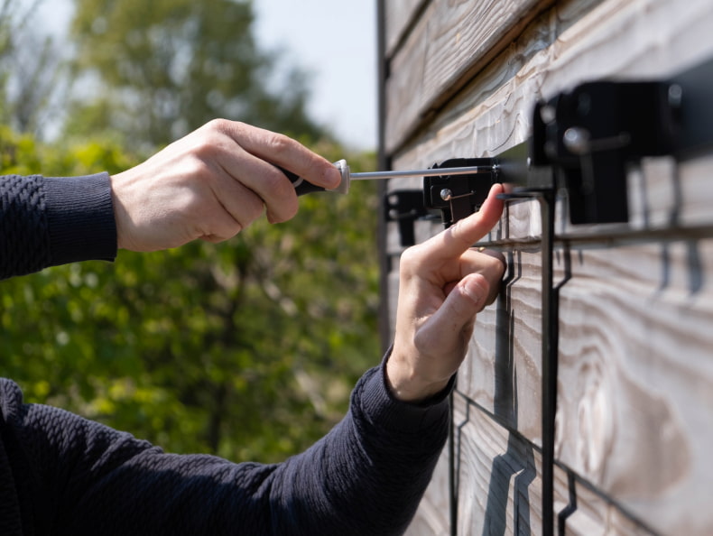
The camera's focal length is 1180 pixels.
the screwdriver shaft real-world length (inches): 4.1
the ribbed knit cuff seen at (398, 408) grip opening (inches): 3.1
